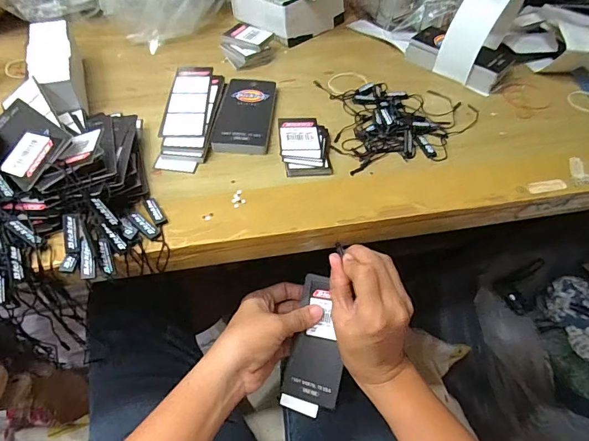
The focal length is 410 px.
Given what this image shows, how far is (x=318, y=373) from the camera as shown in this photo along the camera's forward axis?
1.178ft

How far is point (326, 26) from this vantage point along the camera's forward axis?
0.531 metres

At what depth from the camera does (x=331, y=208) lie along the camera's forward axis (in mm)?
332

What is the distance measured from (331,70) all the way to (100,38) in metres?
0.280

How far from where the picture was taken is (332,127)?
0.401 m

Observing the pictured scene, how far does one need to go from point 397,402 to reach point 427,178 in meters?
0.189

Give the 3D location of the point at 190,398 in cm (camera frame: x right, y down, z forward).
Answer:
(-7.4, 12.7, 29.0)

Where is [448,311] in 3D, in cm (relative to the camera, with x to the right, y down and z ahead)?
(37.2, 22.0, 98.2)

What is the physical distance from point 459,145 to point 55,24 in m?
0.433

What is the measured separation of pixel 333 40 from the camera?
51.9 centimetres

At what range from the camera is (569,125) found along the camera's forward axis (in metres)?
0.428

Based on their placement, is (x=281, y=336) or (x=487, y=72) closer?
(x=281, y=336)

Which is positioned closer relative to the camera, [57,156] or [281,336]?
[57,156]

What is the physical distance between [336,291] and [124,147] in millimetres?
209

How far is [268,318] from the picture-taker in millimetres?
331

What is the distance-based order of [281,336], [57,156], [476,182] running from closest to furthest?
[57,156] → [281,336] → [476,182]

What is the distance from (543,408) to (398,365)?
0.536 metres

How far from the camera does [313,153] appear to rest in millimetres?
364

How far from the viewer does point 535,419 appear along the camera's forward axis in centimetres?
69.4

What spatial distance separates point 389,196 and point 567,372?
64.5 centimetres

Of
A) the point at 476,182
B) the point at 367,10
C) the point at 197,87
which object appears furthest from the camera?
the point at 367,10

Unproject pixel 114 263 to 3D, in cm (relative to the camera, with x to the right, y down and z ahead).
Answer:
(-13.0, 3.1, 29.4)

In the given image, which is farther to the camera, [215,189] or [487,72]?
[487,72]
